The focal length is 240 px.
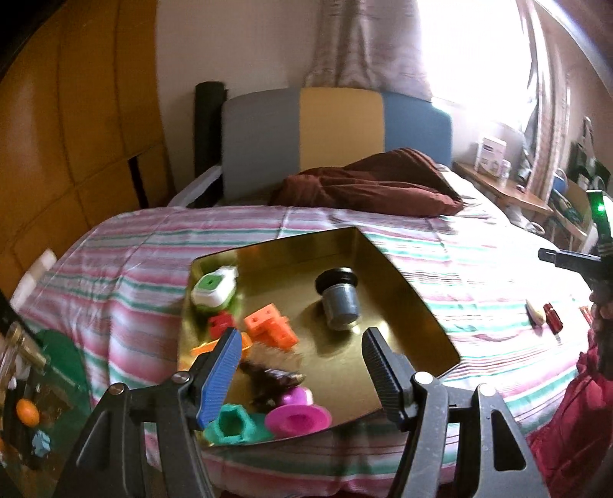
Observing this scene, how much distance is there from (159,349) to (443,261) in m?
0.51

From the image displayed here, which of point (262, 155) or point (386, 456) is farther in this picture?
point (262, 155)

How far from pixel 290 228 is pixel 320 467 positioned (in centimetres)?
42.8

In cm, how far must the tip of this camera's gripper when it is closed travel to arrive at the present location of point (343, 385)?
15.2

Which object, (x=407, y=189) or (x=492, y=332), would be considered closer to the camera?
(x=492, y=332)

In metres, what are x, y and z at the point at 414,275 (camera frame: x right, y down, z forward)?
(0.195, 0.015, 0.374)

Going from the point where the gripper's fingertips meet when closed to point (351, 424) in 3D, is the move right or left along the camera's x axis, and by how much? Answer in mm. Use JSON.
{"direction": "right", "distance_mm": 51}

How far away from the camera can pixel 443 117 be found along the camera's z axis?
2.724 ft

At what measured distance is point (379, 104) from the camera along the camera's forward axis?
33.19 inches

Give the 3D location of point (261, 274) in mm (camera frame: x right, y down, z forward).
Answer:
(-64, 13, 382)

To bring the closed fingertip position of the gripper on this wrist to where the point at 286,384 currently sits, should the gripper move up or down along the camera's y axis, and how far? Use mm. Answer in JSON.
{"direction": "down", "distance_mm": 73}

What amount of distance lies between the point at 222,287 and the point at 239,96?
3.449ft

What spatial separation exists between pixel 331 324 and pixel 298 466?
171 mm

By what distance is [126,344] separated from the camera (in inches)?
10.65

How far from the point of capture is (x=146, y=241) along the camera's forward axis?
49.4cm

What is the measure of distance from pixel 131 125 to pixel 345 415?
1.45 m

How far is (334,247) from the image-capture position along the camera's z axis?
15.81 inches

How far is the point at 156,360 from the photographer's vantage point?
256mm

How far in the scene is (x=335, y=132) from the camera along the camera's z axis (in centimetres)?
91.5

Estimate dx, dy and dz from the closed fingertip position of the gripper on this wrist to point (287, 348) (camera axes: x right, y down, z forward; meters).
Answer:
(-0.016, 0.059, 0.130)

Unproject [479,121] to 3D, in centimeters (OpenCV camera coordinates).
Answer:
(115.0, -94.0, 96.6)

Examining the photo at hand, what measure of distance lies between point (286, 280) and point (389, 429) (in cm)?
26.1

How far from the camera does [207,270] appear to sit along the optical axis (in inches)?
14.01

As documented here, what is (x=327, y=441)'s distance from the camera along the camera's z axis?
18.7 cm

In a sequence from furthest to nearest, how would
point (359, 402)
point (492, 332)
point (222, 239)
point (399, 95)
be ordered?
1. point (399, 95)
2. point (222, 239)
3. point (492, 332)
4. point (359, 402)

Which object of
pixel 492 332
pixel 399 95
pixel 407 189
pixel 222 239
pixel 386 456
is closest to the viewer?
pixel 386 456

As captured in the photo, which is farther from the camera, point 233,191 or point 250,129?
point 233,191
